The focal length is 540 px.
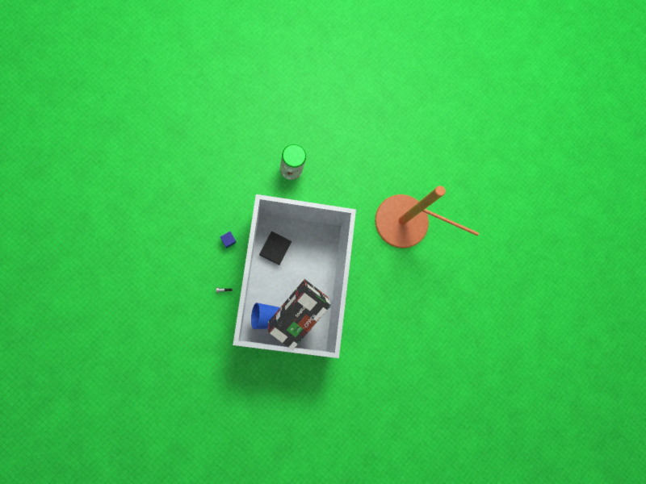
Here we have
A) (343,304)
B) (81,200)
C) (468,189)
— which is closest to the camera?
(343,304)

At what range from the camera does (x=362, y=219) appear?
1.563m

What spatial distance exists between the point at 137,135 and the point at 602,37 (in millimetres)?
1522

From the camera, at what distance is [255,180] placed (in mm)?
1544

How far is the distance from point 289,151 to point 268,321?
0.457 metres

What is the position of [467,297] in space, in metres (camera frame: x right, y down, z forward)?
(0.420, 0.161, 1.562)

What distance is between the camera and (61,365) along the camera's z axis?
1393 mm

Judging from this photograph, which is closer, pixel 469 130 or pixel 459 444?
pixel 459 444

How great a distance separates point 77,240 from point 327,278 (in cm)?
69.1

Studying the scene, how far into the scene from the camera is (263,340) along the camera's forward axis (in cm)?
146.5

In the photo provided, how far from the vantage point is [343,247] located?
4.706 ft

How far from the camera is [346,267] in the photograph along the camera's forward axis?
1.359m

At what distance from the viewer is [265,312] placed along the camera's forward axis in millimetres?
1368

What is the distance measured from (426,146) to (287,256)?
54.4 centimetres

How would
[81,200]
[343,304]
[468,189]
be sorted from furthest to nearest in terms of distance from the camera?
[468,189]
[81,200]
[343,304]

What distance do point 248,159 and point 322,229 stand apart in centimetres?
29.7

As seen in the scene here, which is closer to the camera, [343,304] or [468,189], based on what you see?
[343,304]

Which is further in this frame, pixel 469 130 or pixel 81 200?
pixel 469 130

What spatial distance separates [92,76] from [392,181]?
36.23 inches

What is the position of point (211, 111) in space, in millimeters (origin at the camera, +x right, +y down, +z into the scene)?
(-326, -380, 1562)

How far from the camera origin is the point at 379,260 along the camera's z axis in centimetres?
154.8

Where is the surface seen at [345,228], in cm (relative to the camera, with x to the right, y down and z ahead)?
(6.0, -3.6, 145.5)

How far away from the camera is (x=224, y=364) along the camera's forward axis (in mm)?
1444
